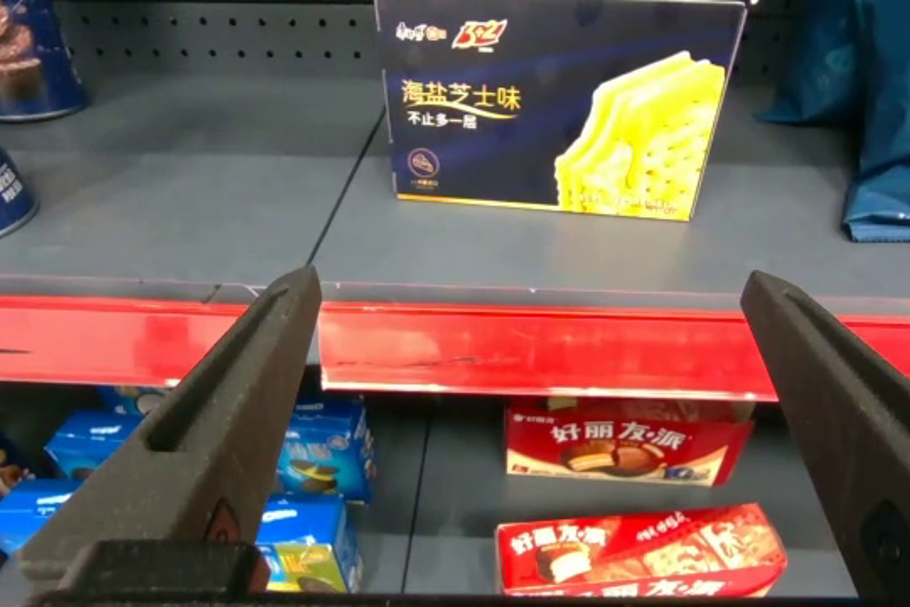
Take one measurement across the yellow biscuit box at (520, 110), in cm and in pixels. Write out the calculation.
Actual span ≈ 18.4 cm
Edges: (388, 110), (718, 110)
Span in the image = 718 - 388 = 330 px
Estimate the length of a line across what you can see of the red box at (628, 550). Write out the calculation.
Actual span ≈ 24.7 cm
Edges: (497, 550), (782, 550)
Span in the image = 782 - 497 = 285 px
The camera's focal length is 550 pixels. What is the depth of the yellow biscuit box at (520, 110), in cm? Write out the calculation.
Depth = focal length · actual span / span in the image = 550 · 18.4 / 330 = 30.7 cm
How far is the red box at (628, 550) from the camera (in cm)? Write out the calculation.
Depth = focal length · actual span / span in the image = 550 · 24.7 / 285 = 47.7 cm
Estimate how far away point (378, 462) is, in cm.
64.1
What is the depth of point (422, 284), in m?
0.254
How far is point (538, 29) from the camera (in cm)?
28.1
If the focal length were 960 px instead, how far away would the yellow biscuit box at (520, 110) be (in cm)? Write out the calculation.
Depth = focal length · actual span / span in the image = 960 · 18.4 / 330 = 53.5 cm
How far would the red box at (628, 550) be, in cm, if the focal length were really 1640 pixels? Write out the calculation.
Depth = focal length · actual span / span in the image = 1640 · 24.7 / 285 = 142.1 cm
